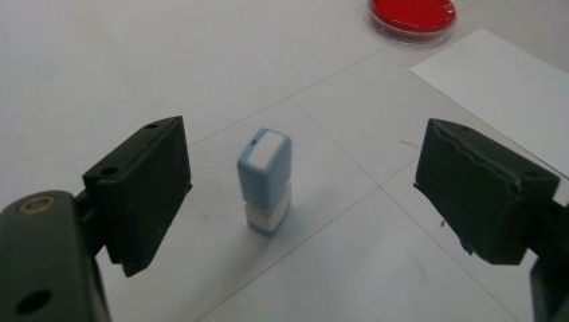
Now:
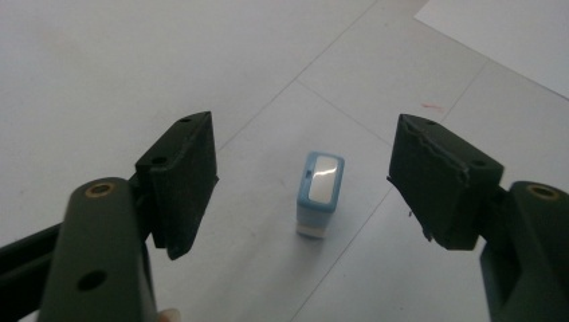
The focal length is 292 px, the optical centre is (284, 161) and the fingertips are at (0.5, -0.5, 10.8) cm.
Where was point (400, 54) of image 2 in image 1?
[390, 96]
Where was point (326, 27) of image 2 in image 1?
[329, 63]
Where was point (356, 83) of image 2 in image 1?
[343, 111]
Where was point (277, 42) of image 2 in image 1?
[281, 66]
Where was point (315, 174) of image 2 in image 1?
[259, 143]
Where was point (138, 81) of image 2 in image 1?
[153, 73]
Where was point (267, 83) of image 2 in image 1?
[262, 96]
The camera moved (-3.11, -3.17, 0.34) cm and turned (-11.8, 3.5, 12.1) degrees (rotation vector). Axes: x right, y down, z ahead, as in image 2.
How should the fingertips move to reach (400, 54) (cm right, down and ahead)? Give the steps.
Same point in image 1: (390, 96)
Lens distortion: small
Corrected for the turn = (390, 96) rotated by (11.8, -3.5, -12.1) degrees = (354, 10)
Disparity in x = 354 - 400 = -46 px
Pixels from centre = 354 - 284 = 70 px
Depth = (focal length * move right - pixels from centre * move ahead) / disparity = (292 * (-3.11) - 70 * 0.34) / (-46) = (-908.12 - 23.8) / (-46) = -931.92 / (-46) = 20.3 cm
Right of the camera = (x - centre x) * depth / focal length = (400 - 284) * 20.3 / 292 = 8.1 cm
Down from the camera = (y - centre y) * depth / focal length = (54 - 161) * 20.3 / 292 = -7.4 cm
From the fingertips = (right, down, depth) - fingertips = (8.1, -7.4, 20.3) - (0.5, -0.5, 10.8) = (7.6, -6.9, 9.5) cm
Between the fingers? no
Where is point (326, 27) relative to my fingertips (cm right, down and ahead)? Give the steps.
Same point in image 1: (329, 63)
Lens distortion: small
Corrected for the turn = (329, 63) rotated by (11.8, -3.5, -12.1) degrees = (284, -15)
Disparity in x = 284 - 326 = -42 px
Pixels from centre = 284 - 284 = 0 px
Depth = (focal length * move right - pixels from centre * move ahead) / disparity = (292 * (-3.11) - 0 * 0.34) / (-42) = (-908.12 - 0) / (-42) = -908.12 / (-42) = 21.6 cm
Right of the camera = (x - centre x) * depth / focal length = (326 - 284) * 21.6 / 292 = 3.1 cm
Down from the camera = (y - centre y) * depth / focal length = (27 - 161) * 21.6 / 292 = -9.9 cm
From the fingertips = (right, down, depth) - fingertips = (3.1, -9.9, 21.6) - (0.5, -0.5, 10.8) = (2.6, -9.4, 10.8) cm
Between the fingers? no
